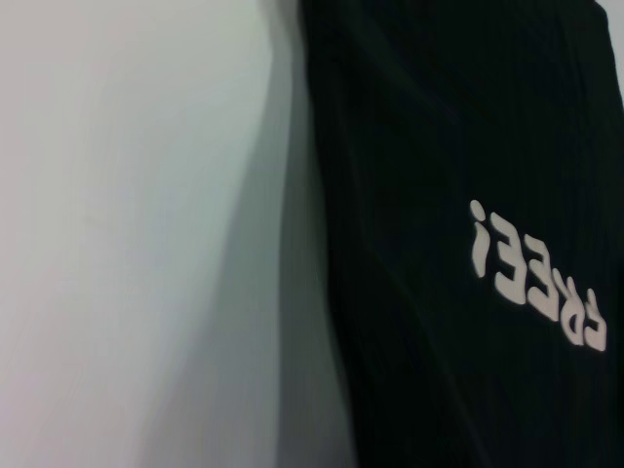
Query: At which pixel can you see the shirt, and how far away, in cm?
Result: <469, 127>, 37.1 centimeters
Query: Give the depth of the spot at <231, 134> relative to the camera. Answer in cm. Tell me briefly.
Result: About 22.1 centimeters from the camera.
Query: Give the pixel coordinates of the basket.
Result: This photo doesn't show any basket.
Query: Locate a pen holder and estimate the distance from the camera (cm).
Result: I can't tell, because I don't see any pen holder.
